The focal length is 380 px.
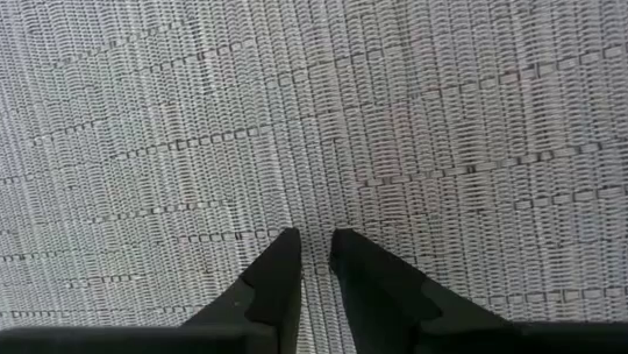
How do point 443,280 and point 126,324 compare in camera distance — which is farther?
point 126,324

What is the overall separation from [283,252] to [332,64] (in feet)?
0.15

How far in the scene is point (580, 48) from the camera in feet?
0.27

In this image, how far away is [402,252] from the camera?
0.10 metres

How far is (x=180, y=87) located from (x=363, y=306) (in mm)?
74

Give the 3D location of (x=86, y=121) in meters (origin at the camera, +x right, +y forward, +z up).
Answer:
(-0.071, 0.114, 0.017)

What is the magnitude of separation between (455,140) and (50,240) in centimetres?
13.1

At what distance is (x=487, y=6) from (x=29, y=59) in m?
0.13

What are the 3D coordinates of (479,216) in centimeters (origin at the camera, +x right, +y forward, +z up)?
(3.9, 9.2, -0.9)

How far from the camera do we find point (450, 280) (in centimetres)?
9.6

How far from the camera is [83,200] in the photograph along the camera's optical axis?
0.383 feet

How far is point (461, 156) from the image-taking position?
91 millimetres

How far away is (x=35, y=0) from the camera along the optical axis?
110 millimetres

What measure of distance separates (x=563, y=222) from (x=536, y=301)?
2.0 centimetres

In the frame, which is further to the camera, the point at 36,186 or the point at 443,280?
the point at 36,186

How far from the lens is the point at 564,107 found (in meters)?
0.09

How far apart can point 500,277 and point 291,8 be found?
0.270 feet

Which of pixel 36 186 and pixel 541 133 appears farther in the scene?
pixel 36 186

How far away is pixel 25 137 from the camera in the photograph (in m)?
0.12

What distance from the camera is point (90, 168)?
0.374 feet

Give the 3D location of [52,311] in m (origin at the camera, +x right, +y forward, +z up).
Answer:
(-0.095, 0.130, -0.049)
